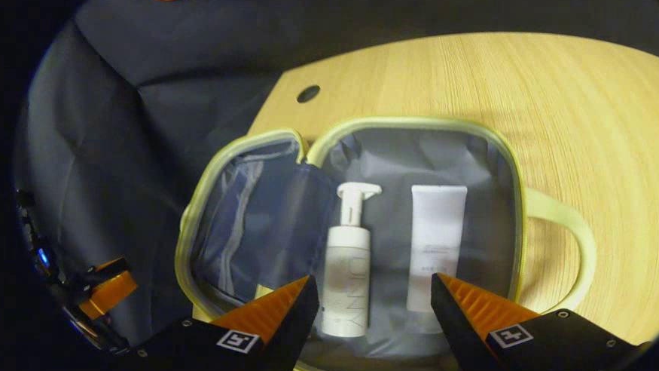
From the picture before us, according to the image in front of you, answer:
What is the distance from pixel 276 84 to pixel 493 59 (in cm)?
49.5

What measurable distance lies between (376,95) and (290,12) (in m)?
0.239

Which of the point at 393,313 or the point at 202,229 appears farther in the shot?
the point at 202,229

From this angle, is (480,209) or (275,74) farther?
(275,74)

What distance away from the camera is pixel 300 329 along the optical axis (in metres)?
0.111

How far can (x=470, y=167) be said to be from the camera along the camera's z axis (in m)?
0.230

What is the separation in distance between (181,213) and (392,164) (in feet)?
2.283

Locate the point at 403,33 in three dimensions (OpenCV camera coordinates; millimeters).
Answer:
(124, -318, 351)

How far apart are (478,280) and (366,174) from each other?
0.604ft

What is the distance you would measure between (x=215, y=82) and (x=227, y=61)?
0.091m

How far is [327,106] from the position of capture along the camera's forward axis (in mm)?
401

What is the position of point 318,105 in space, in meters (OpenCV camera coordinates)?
(-0.022, -0.161, 0.413)

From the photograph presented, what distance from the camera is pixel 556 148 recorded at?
18.8cm

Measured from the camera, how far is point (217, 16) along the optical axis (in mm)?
315

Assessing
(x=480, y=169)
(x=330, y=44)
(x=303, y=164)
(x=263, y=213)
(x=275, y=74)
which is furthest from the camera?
(x=275, y=74)

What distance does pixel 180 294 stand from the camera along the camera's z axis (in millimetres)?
650

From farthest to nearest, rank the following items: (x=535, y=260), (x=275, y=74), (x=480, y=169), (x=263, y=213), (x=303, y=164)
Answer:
(x=275, y=74) → (x=263, y=213) → (x=303, y=164) → (x=480, y=169) → (x=535, y=260)

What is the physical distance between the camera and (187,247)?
1.103 ft

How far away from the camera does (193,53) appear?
1.380ft

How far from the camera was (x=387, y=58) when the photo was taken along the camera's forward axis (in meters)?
0.384

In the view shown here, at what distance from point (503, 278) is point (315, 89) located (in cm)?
45.3

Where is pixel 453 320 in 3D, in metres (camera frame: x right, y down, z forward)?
(0.057, 0.076, 0.090)

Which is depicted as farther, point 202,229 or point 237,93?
point 237,93
